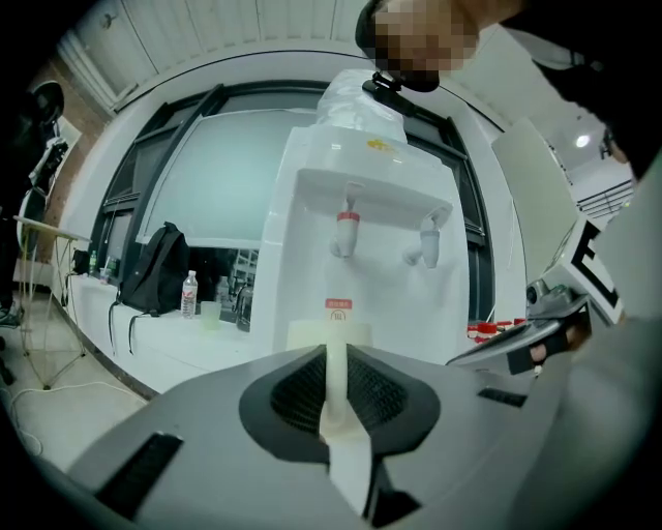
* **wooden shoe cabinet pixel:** Wooden shoe cabinet not found
